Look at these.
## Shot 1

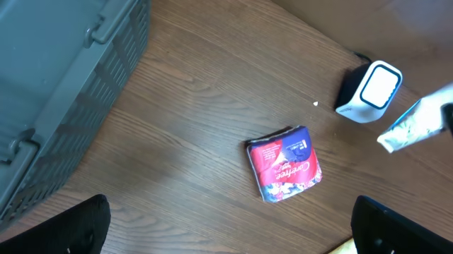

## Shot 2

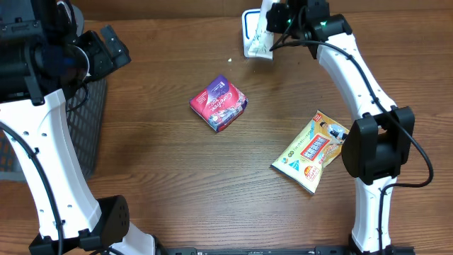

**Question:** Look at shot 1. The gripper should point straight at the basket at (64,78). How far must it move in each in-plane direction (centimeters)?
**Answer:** 16.3 left; 1.7 up

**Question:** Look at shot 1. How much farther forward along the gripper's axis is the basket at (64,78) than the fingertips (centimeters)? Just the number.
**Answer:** 15.5

